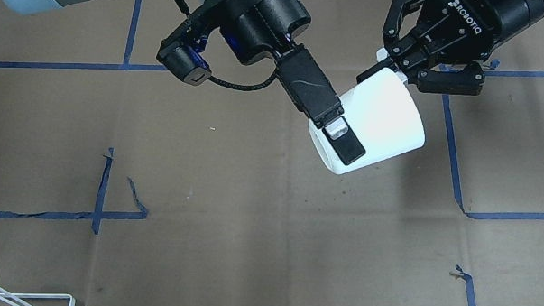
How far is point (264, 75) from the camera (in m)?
0.964
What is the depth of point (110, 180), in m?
0.865
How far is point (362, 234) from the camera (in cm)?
84.4
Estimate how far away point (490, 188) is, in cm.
88.9
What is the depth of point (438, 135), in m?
0.925
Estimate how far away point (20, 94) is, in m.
0.929
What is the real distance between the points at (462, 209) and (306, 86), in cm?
44.6
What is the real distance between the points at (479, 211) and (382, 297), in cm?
18.4
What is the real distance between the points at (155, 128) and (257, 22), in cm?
43.8
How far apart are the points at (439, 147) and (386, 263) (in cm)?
19.1
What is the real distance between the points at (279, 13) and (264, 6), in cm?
1.3
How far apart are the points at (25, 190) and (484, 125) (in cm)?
65.7
